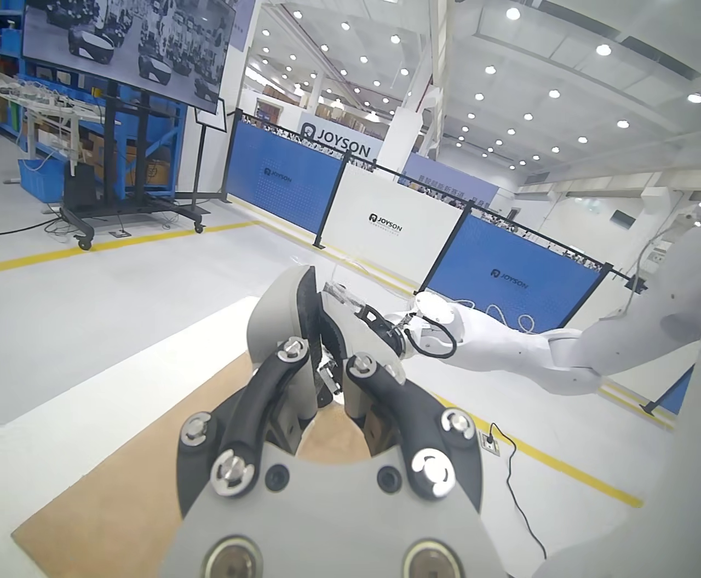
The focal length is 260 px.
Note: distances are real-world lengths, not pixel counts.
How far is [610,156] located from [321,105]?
19.312ft

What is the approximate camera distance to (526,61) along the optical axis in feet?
12.811

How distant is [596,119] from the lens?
424.6 centimetres

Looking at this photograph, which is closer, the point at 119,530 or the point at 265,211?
the point at 119,530

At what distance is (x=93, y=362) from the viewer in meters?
1.052

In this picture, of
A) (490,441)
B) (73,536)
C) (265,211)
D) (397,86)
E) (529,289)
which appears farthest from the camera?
(397,86)

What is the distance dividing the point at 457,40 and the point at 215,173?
454.3 cm

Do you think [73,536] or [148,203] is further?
[148,203]

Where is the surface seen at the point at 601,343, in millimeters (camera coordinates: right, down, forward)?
(444, 82, 408)

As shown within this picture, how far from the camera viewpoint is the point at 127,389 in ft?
1.455

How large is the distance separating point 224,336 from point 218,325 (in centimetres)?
4.2

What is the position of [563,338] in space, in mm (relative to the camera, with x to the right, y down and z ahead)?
(429, 83, 471)

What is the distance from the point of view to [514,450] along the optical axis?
1512 mm

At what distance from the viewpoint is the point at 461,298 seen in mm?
2946

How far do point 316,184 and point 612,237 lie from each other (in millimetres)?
5259

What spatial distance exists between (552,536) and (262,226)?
3525 mm

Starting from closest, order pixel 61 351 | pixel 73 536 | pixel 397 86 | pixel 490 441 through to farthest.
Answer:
pixel 73 536, pixel 61 351, pixel 490 441, pixel 397 86

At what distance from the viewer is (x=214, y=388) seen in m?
0.336

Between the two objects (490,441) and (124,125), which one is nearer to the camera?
(490,441)

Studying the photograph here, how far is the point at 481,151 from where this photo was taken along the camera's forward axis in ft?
20.508

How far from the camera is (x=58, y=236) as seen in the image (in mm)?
1634

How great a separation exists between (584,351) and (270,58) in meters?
6.771

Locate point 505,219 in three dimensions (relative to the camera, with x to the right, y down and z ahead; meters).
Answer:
(1.714, -0.746, 2.563)
